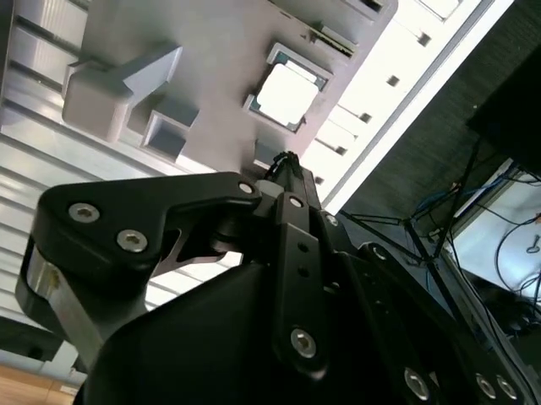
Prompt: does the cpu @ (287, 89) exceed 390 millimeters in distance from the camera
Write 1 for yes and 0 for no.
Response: 0

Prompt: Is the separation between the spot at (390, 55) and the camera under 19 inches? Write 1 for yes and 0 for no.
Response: 1

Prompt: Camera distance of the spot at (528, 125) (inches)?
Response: The spot at (528, 125) sits about 38.8 inches away.

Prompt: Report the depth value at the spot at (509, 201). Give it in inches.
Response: It's about 46.5 inches away.

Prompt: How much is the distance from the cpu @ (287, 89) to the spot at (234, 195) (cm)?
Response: Just about 19.5 centimeters.

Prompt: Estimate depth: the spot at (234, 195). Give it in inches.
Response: I'd estimate 4.4 inches.

